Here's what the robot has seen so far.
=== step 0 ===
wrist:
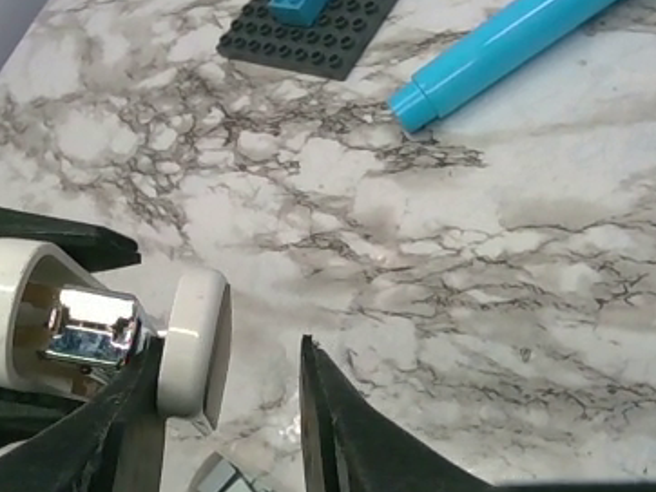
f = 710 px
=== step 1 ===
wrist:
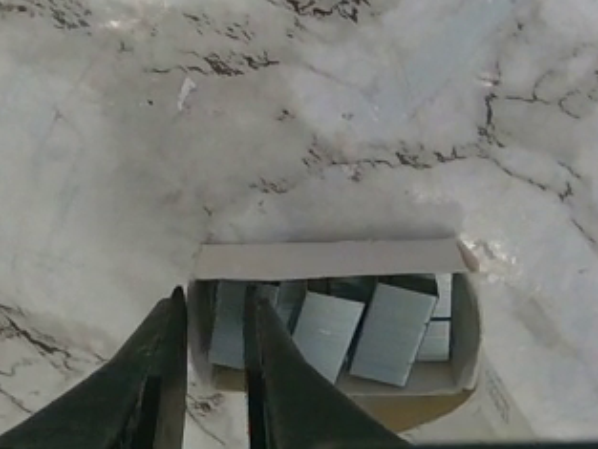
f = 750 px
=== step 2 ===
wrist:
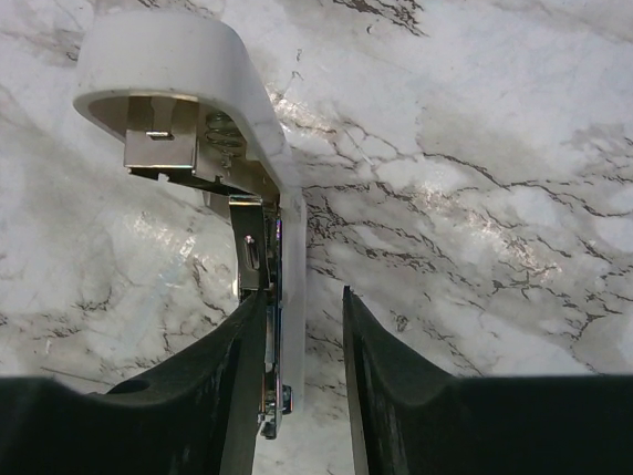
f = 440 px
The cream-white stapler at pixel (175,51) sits 7 cm from the camera.
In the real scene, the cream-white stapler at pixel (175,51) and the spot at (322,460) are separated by 19 cm, point to point.
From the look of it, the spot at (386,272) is 18 cm from the camera.
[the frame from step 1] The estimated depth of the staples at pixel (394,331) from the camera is 16 cm.
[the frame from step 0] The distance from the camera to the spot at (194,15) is 62 cm.
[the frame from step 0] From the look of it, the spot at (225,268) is 46 cm from the camera.
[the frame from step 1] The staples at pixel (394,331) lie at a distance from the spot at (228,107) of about 6 cm.
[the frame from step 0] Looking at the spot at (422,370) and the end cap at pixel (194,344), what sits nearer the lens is the end cap at pixel (194,344).
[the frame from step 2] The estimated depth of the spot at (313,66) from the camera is 17 cm.
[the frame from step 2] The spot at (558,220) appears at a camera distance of 17 cm.
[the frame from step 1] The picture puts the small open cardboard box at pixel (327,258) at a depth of 15 cm.
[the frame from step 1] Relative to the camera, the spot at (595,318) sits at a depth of 16 cm.
